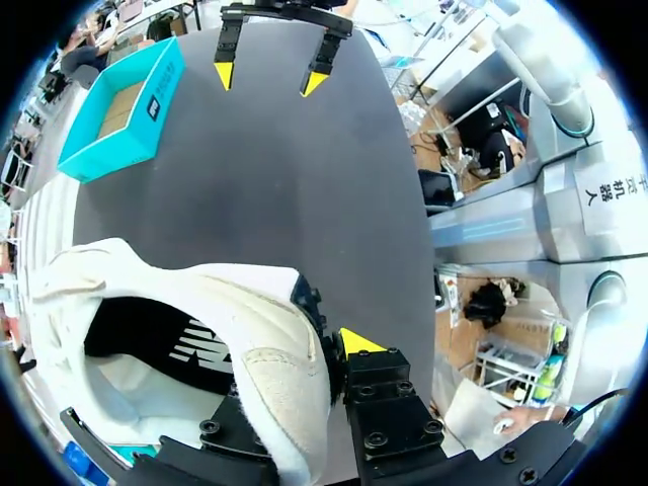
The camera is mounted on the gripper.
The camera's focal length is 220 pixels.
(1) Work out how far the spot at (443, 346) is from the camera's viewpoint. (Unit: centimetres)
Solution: approx. 131cm
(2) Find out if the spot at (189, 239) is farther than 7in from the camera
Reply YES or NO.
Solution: YES
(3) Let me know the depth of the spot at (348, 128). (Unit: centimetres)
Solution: approx. 46cm
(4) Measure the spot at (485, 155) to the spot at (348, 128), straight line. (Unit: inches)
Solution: approx. 70in
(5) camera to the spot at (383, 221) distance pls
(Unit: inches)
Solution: approx. 18in
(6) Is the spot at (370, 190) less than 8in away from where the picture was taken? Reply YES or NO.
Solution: NO
